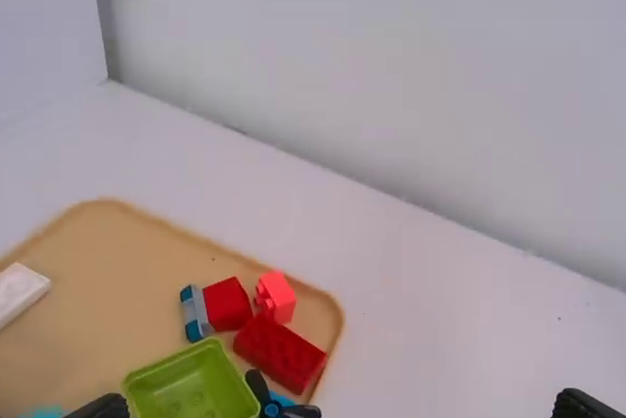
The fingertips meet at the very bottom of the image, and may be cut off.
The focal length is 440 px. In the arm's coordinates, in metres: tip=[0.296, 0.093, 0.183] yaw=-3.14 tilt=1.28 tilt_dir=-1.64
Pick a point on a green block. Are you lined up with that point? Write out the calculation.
Green block: pixel (190, 401)
Spot straight below the gripper: below the image
Gap right in the image: about -0.058 m
Gap up in the image: about 0.098 m
Image right, in the arm's axes = (cos(yaw), sin(yaw)) = (cos(-3.14), sin(-3.14)) = (-1.000, -0.002)
Image up, in the arm's axes = (-sin(yaw), cos(yaw)) = (0.002, -1.000)
Move = gap right * image right + gap up * image up = -0.058 * (-1.000, -0.002) + 0.098 * (0.002, -1.000) = (0.058, -0.098) m
Goal = tip + move = (0.296, 0.093) + (0.058, -0.098) = (0.354, -0.005) m
Distance to move = sqrt(0.058^2 + (-0.098)^2) = 0.114 m
Lined up (within 0.02 m)? 0.114 >= 0.02, so no
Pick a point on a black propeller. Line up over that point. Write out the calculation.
Black propeller: pixel (270, 412)
Spot straight below the gripper: below the image
Gap right in the image: about -0.005 m
Gap up in the image: about 0.096 m
Image right, in the arm's axes = (cos(yaw), sin(yaw)) = (cos(-3.14), sin(-3.14)) = (-1.000, -0.002)
Image up, in the arm's axes = (-sin(yaw), cos(yaw)) = (0.002, -1.000)
Move = gap right * image right + gap up * image up = -0.005 * (-1.000, -0.002) + 0.096 * (0.002, -1.000) = (0.005, -0.096) m
Goal = tip + move = (0.296, 0.093) + (0.005, -0.096) = (0.301, -0.003) m
Distance to move = sqrt(0.005^2 + (-0.096)^2) = 0.096 m
Already lined up (within 0.02 m)? 0.096 >= 0.02, so no
